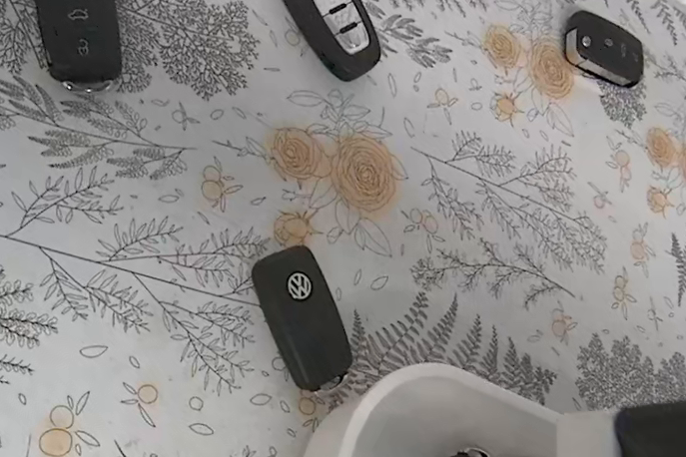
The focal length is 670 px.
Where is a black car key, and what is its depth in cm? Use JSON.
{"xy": [76, 9], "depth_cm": 29.7}
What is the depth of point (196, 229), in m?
0.324
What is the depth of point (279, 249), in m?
0.342
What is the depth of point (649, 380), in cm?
44.5
